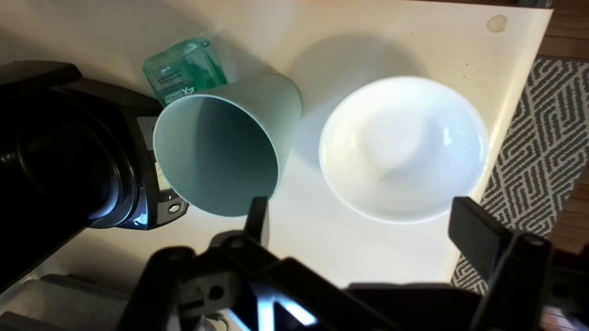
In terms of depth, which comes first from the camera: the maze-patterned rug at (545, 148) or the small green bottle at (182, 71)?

The small green bottle is in front.

